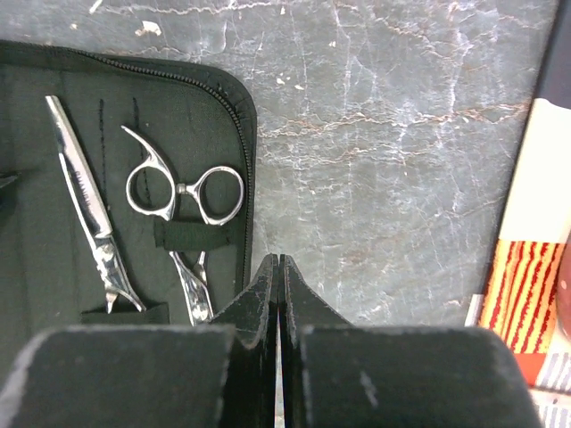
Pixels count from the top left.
**Question:** please estimate depth for the point at (x=21, y=249)
1) 4.1 inches
2) 10.2 inches
3) 2.6 inches
4) 6.5 inches
**Answer:** 4)

**Question:** please estimate depth for the point at (x=160, y=305)
1) 40.7 inches
2) 7.4 inches
3) 13.1 inches
4) 23.1 inches
**Answer:** 2)

**Question:** please estimate depth for the point at (x=375, y=314)
1) 4.7 inches
2) 9.0 inches
3) 17.5 inches
**Answer:** 2)

**Question:** please estimate depth for the point at (x=269, y=168)
1) 7.4 inches
2) 3.9 inches
**Answer:** 1)

**Question:** please estimate depth for the point at (x=78, y=242)
1) 10.9 inches
2) 6.7 inches
**Answer:** 2)

**Question:** please estimate depth for the point at (x=535, y=26)
1) 2.2 inches
2) 4.3 inches
3) 1.1 inches
4) 8.4 inches
**Answer:** 4)

